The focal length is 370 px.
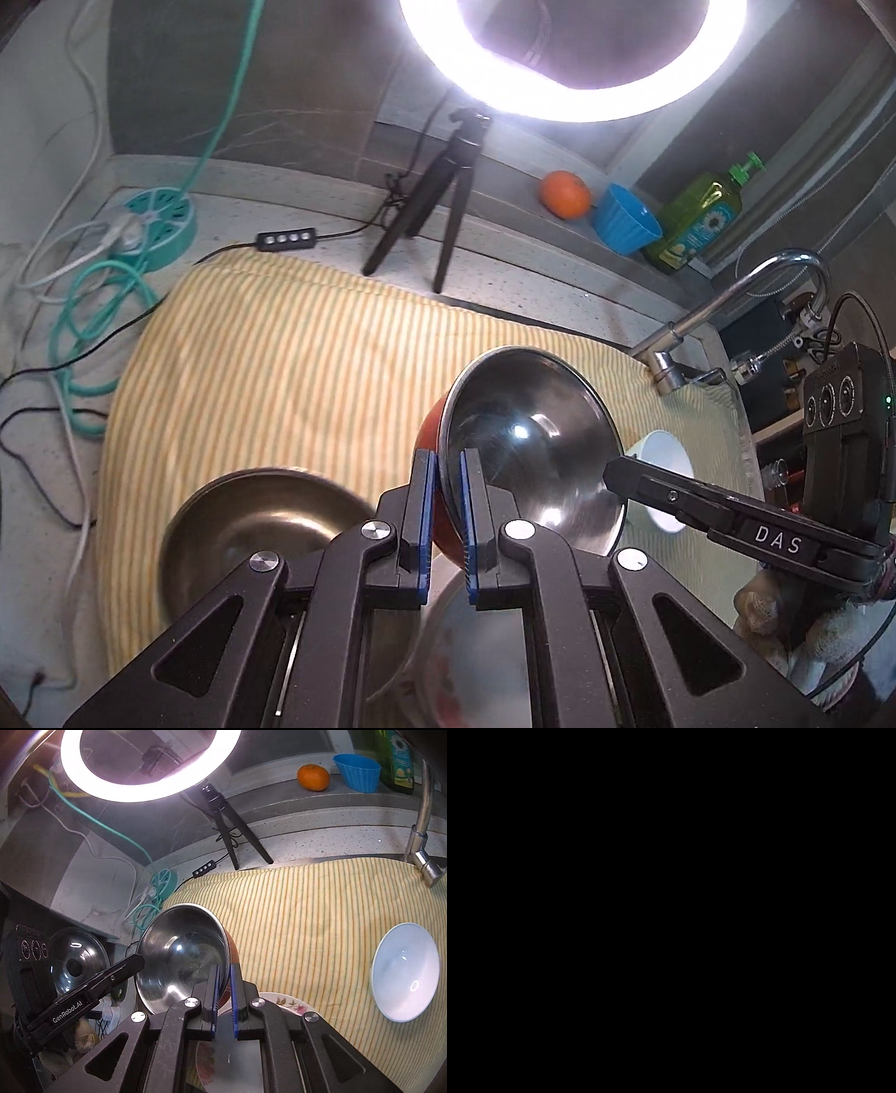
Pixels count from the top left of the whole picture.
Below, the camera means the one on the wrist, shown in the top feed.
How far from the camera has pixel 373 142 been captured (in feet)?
1.269

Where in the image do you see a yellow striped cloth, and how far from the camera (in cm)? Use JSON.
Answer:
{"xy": [290, 373], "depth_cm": 27.0}

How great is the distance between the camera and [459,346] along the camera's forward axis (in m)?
0.354

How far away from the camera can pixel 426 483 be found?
0.336 ft

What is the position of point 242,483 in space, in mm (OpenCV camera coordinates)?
(-109, 63, 165)

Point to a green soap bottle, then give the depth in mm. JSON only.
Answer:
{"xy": [703, 214], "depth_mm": 435}

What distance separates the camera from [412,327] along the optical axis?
0.342 m

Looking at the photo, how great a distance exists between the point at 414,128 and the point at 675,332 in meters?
0.459

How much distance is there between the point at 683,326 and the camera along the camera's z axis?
16.42 inches

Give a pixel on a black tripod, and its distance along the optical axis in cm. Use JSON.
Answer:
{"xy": [459, 154], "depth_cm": 28.5}

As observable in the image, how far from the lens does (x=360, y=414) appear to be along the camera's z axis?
11.03 inches

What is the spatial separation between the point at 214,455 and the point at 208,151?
251 millimetres

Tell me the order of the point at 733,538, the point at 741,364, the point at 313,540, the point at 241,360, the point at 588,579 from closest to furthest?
the point at 588,579
the point at 733,538
the point at 313,540
the point at 241,360
the point at 741,364

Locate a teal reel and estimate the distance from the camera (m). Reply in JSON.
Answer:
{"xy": [159, 220], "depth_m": 0.278}

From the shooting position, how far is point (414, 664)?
0.168 m

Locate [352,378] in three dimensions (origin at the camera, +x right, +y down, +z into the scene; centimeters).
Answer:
(-7.8, 1.1, 29.2)

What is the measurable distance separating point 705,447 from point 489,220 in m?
0.475

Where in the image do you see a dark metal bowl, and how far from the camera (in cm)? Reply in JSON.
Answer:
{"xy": [258, 522], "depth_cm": 17.9}

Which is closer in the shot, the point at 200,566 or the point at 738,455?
the point at 200,566

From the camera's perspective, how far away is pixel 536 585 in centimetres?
6.1

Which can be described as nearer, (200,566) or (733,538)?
(733,538)

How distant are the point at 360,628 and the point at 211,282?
1.047 feet
